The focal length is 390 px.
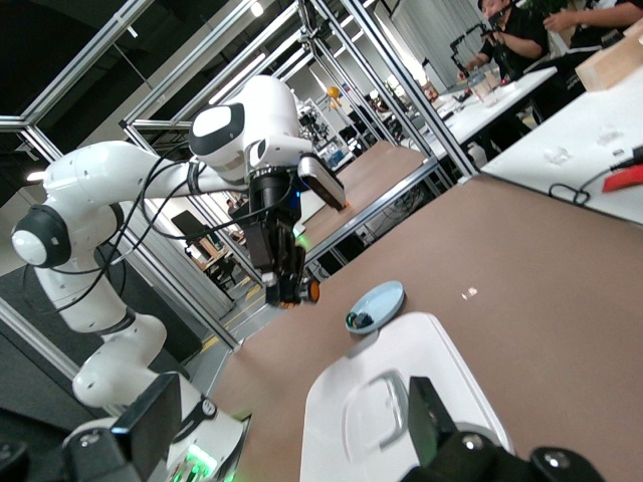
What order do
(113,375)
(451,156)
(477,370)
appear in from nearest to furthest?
1. (477,370)
2. (113,375)
3. (451,156)

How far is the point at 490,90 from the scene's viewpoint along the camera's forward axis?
227.9 centimetres

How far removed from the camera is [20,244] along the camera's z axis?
0.663 metres

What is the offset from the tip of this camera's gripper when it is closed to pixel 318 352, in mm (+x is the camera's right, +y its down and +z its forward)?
(-3, 245, 907)

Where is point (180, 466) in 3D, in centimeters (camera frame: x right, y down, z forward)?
(-31.5, 49.1, 84.5)

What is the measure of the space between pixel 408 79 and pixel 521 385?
1049mm

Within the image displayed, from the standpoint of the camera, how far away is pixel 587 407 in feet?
1.507

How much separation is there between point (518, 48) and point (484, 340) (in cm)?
235.8

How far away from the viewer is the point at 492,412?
35.1 centimetres

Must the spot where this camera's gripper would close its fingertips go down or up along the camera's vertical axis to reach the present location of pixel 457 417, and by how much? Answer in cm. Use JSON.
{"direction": "down", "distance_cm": 10.8}

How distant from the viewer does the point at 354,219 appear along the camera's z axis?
2089mm

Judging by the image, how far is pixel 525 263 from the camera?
2.508 feet

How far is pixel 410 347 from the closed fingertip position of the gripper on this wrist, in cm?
38.2

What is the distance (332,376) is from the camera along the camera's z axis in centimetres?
59.4

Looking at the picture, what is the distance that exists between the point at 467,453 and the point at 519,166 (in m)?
1.240

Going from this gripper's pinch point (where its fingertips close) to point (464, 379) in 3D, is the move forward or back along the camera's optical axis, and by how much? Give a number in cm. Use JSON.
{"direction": "forward", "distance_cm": 24.0}

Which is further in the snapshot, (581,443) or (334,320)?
(334,320)

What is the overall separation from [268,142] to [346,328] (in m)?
0.690

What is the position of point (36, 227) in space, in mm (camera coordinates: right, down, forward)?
(-491, -26, 657)

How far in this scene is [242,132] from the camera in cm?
54.7

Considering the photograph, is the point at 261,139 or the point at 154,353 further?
the point at 154,353

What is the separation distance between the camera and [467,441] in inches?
4.09

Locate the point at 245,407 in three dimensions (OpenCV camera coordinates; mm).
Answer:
(-223, 470, 1104)

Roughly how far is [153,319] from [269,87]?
0.651 meters

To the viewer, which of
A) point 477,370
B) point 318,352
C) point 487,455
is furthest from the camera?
point 318,352

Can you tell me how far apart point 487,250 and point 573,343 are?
38.5 cm
